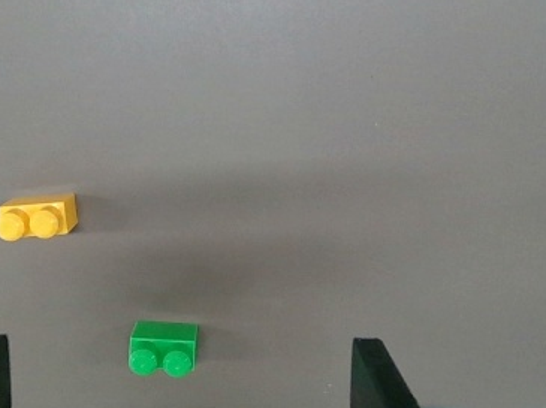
<question>so is the small orange-yellow plastic block left of the tool tip or what
Yes or no?</question>
<answer>Yes.</answer>
<question>Teleop check — nudging the hand 700 millimetres forward, would it still be short of the small orange-yellow plastic block? Yes or no?</question>
<answer>No.</answer>
